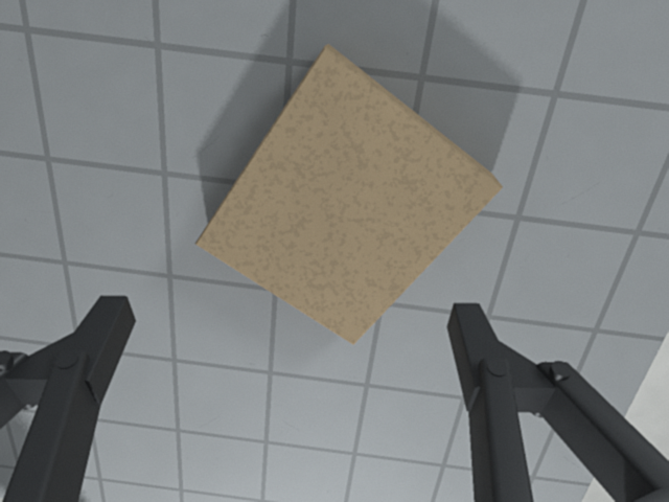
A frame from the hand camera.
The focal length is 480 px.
hey which is further back, the spot at pixel (492,455) or the box @ (346,200)
A. the spot at pixel (492,455) B. the box @ (346,200)
B. the box @ (346,200)

The box @ (346,200) to the spot at pixel (492,455), how far?
A. 0.090 m B. 0.045 m C. 0.127 m D. 0.064 m
C. 0.127 m

Camera-to-spot at pixel (340,139) range?
A. 0.363 m B. 0.053 m C. 0.100 m D. 0.191 m
D. 0.191 m

